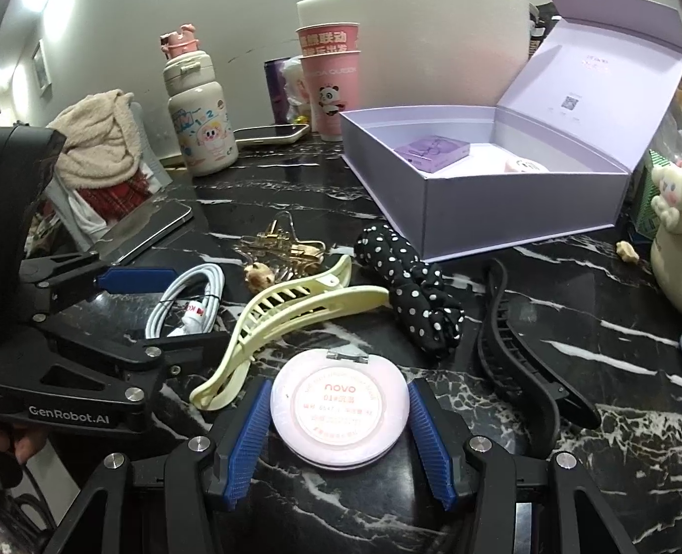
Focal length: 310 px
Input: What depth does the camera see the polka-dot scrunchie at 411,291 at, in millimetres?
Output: Roughly 140 mm
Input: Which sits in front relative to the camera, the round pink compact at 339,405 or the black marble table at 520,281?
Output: The round pink compact
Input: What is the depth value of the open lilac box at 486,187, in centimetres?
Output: Roughly 16 cm
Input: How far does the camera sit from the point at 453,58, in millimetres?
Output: Roughly 321 mm
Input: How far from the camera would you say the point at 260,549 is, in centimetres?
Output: Roughly 8 cm
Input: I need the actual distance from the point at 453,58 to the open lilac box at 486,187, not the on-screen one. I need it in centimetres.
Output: Roughly 30 cm
